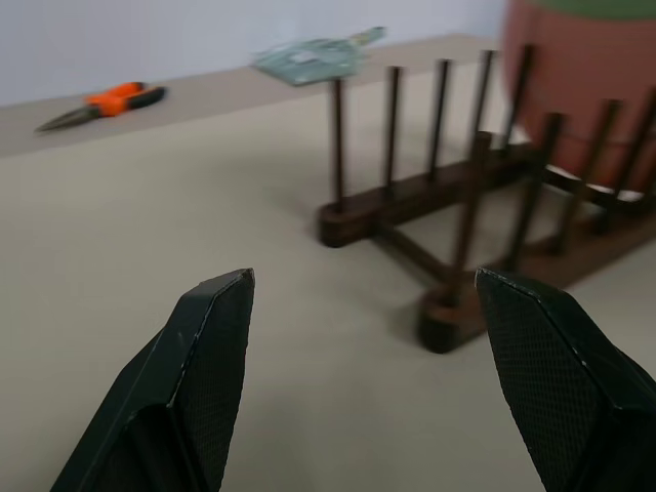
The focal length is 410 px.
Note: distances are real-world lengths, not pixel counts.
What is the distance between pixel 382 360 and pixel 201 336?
121 millimetres

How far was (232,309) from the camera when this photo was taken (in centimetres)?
8.5

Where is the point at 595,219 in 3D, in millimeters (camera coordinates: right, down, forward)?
(150, -15, 226)

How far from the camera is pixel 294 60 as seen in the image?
0.60m

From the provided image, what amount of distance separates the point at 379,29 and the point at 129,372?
0.69 m

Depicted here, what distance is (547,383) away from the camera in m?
0.07

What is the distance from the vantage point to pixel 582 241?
0.709 feet

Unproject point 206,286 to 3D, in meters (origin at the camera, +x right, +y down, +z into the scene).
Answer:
(-0.025, 0.008, 0.085)

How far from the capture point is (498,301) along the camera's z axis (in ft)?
0.30

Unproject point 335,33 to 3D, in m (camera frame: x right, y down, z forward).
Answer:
(0.014, -0.366, 0.692)

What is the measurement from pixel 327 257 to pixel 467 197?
4.17 inches

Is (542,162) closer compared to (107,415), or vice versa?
(107,415)

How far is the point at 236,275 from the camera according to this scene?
9.6cm

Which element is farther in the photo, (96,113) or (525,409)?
(96,113)

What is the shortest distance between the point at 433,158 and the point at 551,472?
22.2 cm

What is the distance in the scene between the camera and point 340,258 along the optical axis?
0.788 ft

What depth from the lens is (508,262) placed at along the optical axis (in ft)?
0.62

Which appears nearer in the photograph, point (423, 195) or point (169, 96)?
point (423, 195)

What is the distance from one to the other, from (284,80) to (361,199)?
1.238ft

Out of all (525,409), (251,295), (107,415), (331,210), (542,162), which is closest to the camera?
(107,415)

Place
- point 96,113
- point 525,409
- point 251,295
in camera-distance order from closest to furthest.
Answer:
point 525,409 < point 251,295 < point 96,113

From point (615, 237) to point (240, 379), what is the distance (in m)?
0.22

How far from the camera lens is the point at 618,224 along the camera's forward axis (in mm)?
229
